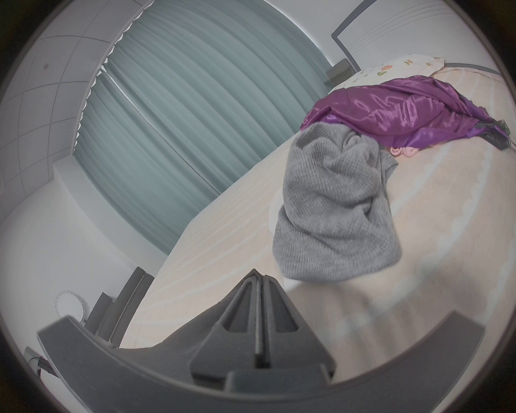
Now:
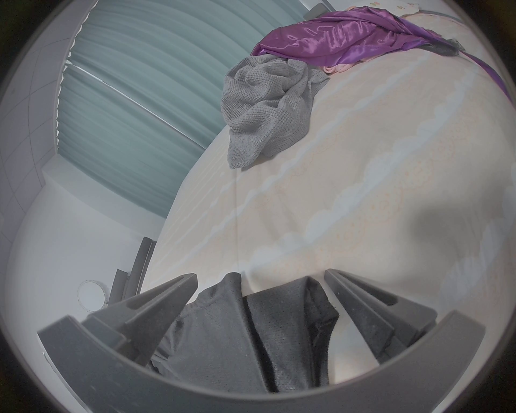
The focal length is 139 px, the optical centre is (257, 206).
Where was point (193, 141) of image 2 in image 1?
[207, 182]
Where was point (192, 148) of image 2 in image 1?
[205, 189]
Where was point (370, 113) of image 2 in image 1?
[466, 249]
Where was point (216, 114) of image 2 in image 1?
[234, 160]
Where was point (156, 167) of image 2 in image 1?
[164, 200]
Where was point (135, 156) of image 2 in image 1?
[146, 183]
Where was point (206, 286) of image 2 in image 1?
out of view
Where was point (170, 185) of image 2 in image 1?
[175, 220]
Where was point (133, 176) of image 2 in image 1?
[139, 203]
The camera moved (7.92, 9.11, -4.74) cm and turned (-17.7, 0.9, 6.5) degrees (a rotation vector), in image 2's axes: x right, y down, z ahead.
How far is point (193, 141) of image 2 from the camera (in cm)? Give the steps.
Same point in image 1: (207, 182)
Lens distortion: too large to triangulate
Depth ≈ 134.4 cm
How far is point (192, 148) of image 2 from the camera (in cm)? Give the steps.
Same point in image 1: (205, 189)
Lens distortion: too large to triangulate
Depth ≈ 140.3 cm
